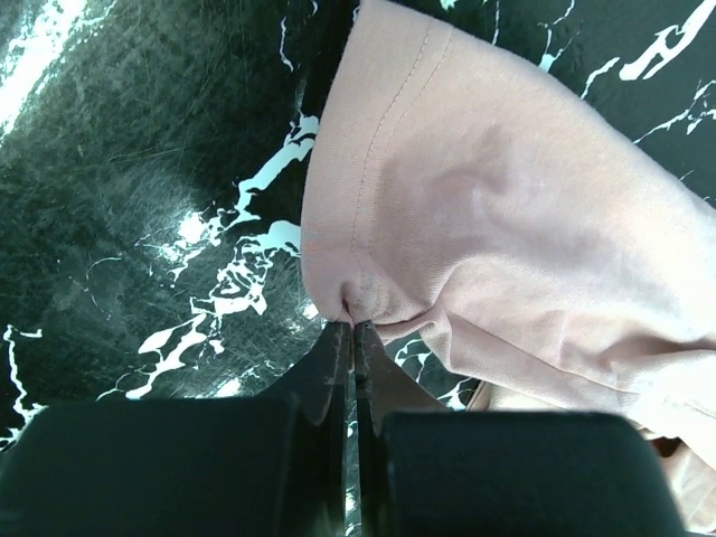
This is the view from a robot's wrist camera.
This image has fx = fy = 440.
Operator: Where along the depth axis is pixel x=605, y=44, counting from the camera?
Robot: That's 14.8 cm.
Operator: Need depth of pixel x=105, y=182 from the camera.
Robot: Close to 13.1 cm.
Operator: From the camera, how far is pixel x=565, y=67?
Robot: Somewhere near 14.9 cm.
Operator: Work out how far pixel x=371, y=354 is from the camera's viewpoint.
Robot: The depth is 10.9 cm.
